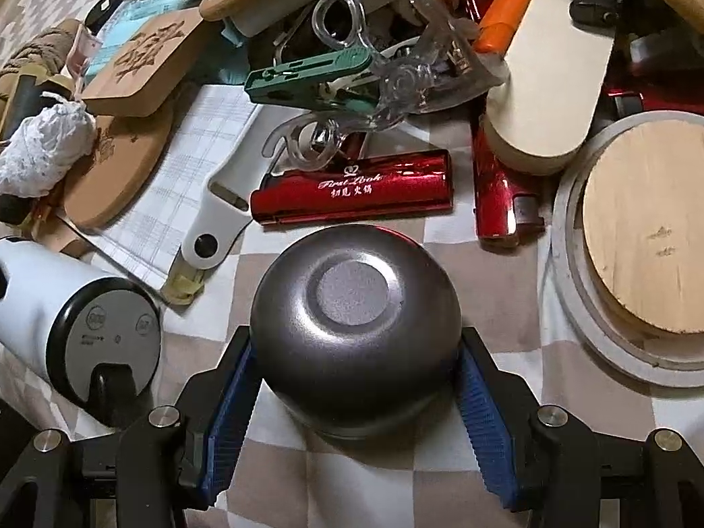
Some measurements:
1. Who is nearer to the camera, the checkered bedspread at pixel (292, 491) or the rounded dark metal bowl at pixel (355, 324)?
(a) the rounded dark metal bowl
(b) the checkered bedspread
a
2. Could you tell me whether the rounded dark metal bowl at pixel (355, 324) would fit into a gap 90 mm wide?
(a) No
(b) Yes
b
